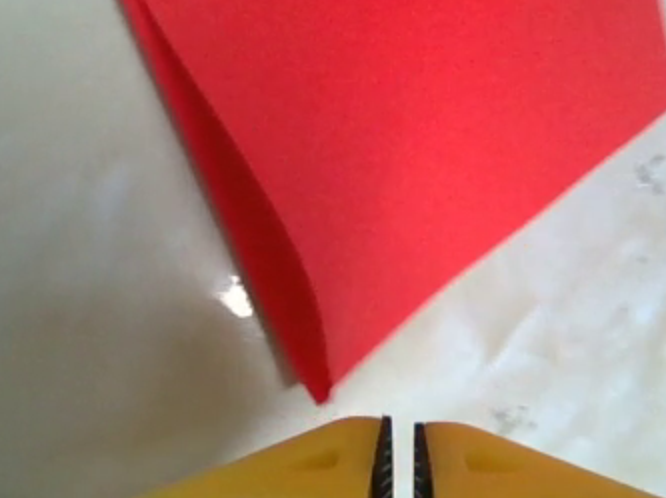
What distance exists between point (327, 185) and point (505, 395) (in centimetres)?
5.4

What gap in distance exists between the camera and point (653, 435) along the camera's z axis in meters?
0.17

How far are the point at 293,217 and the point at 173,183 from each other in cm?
1.7

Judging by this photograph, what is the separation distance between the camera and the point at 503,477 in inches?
2.98

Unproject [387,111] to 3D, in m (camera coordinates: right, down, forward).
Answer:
(0.008, -0.020, 0.111)

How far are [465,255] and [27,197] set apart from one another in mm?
66

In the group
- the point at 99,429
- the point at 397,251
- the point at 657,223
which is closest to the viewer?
the point at 99,429

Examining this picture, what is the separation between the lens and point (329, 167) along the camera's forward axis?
107 mm

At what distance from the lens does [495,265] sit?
129mm

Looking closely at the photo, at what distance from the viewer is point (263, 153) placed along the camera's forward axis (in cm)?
10.1

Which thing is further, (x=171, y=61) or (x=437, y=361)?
(x=437, y=361)

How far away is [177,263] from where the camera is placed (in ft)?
0.32

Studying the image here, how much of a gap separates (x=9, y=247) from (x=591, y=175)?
0.321 ft

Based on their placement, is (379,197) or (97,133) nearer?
(97,133)

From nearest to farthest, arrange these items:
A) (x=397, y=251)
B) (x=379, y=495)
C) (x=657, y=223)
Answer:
(x=379, y=495), (x=397, y=251), (x=657, y=223)

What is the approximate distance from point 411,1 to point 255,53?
1.03 inches

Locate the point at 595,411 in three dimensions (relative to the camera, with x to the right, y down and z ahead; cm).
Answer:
(5.1, 3.1, 15.2)

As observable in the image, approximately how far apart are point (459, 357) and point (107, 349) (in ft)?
0.19

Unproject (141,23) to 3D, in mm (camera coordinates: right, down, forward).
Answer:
(-22, -26, 89)

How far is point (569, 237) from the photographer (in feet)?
0.46

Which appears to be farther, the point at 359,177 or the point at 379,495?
the point at 359,177

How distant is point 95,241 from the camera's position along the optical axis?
9.2cm

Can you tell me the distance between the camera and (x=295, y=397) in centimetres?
11.1
